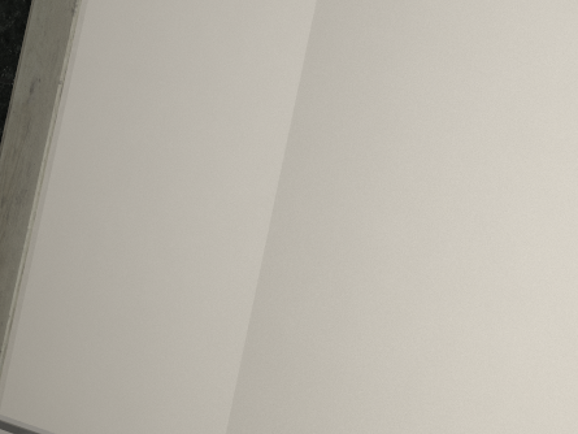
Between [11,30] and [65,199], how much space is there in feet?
11.9

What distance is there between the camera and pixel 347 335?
3031mm

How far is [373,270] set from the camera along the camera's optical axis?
9.81ft

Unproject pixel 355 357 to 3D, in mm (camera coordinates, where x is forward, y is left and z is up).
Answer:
(3014, -176, -365)

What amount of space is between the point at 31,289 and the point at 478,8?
5.25 ft

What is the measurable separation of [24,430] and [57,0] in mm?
1609

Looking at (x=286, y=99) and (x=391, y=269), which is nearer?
(x=391, y=269)

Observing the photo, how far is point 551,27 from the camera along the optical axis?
8.92ft

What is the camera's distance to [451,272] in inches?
113

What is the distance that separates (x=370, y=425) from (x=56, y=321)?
105cm

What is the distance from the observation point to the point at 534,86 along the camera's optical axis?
108 inches

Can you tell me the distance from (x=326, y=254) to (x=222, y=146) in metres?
0.45

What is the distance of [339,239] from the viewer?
10.0 feet

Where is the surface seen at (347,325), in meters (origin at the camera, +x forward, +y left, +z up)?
(3.03, -0.16, -0.28)

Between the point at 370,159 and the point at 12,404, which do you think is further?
the point at 12,404

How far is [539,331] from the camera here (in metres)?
2.72

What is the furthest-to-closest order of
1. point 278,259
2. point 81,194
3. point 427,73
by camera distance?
point 81,194 → point 278,259 → point 427,73

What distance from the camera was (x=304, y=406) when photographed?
310cm

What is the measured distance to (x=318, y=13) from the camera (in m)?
3.12

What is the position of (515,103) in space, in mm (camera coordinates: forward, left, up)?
(2772, -562, 281)

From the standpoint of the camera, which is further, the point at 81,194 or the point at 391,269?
the point at 81,194

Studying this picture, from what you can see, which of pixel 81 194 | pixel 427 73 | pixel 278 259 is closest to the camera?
pixel 427 73

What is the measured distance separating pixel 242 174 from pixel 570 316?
1.03 metres
